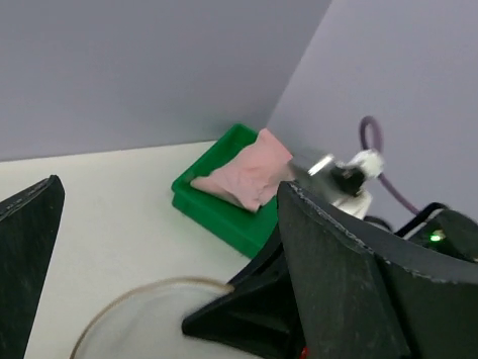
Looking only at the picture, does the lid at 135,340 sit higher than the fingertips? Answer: no
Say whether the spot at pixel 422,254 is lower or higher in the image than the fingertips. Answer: lower
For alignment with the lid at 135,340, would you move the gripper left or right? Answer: left
